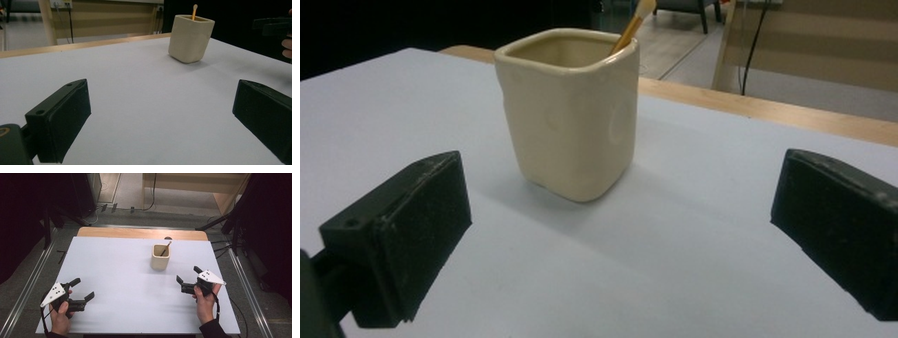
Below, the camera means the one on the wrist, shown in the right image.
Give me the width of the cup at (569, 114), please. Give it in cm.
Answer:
Roughly 9.7 centimetres
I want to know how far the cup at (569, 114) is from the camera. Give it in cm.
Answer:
Roughly 18.7 centimetres
